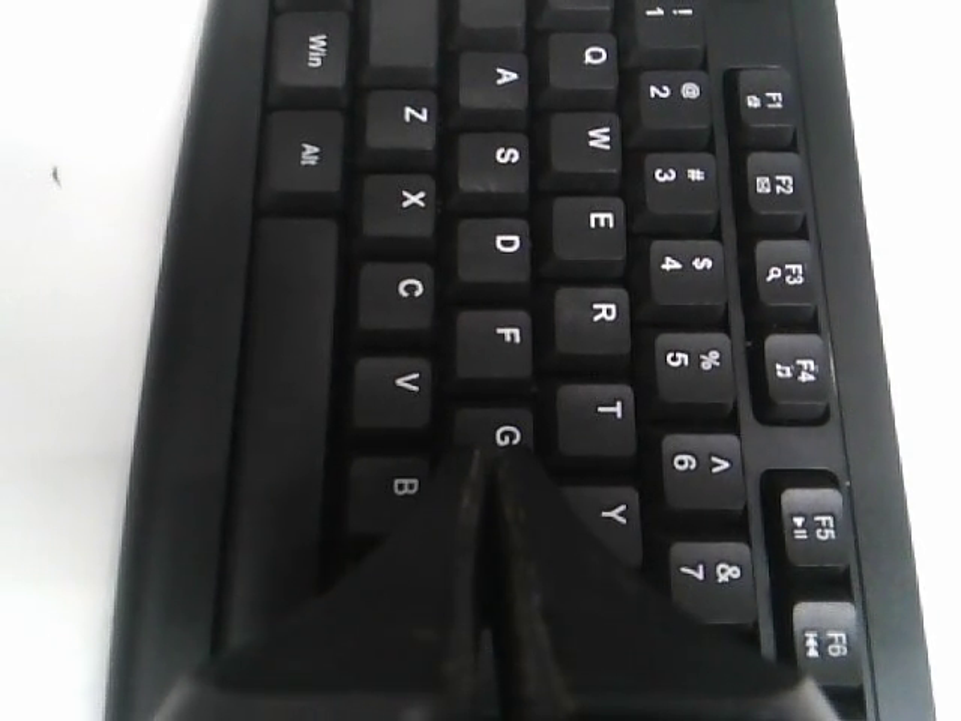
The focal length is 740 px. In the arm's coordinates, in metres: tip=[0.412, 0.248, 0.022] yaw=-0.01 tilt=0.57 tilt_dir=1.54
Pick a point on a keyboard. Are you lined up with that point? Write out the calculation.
Keyboard: pixel (559, 229)
Where the gripper would land: (485, 533)
Offset right in the picture: about 0.014 m
Offset up in the picture: about 0.058 m
Picture right, in the arm's axes = (cos(yaw), sin(yaw)) = (cos(-0.01), sin(-0.01)) = (1.000, -0.010)
Picture up, in the arm's axes = (-sin(yaw), cos(yaw)) = (0.010, 1.000)
Move = offset right * picture right + offset up * picture up = 0.014 * (1.000, -0.010) + 0.058 * (0.010, 1.000) = (0.015, 0.058) m
Target = tip + move = (0.412, 0.248) + (0.015, 0.058) = (0.427, 0.306) m
Distance to move = sqrt(0.015^2 + 0.058^2) = 0.060 m
Lined up (within 0.02 m)? 0.060 >= 0.02, so no
